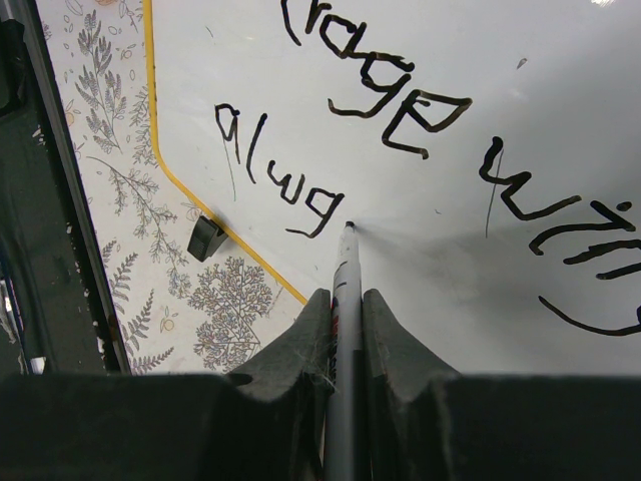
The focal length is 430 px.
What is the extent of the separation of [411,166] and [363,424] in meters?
0.096

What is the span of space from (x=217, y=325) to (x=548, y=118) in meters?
0.244

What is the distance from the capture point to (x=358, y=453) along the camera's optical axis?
3.19 inches

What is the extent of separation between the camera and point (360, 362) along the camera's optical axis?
0.104m

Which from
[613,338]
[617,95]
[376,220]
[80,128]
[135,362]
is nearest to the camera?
[617,95]

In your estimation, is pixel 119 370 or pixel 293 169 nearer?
pixel 293 169

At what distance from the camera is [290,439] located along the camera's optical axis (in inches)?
2.08

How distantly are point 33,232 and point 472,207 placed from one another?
33.0 centimetres

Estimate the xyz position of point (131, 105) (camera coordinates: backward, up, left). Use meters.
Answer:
(-0.326, 0.099, 0.138)

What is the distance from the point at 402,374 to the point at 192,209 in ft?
0.846

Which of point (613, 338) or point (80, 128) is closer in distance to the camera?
point (613, 338)

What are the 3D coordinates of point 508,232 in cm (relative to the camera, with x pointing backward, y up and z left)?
(-14.2, 0.3, -6.3)

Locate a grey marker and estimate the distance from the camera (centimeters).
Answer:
(346, 290), 14.2 centimeters

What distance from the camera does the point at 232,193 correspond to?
0.810ft

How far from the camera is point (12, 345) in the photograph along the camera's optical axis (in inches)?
13.18

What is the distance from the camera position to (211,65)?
0.650 ft

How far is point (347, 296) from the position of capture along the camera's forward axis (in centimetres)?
13.7

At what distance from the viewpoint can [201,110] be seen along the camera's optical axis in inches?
8.76
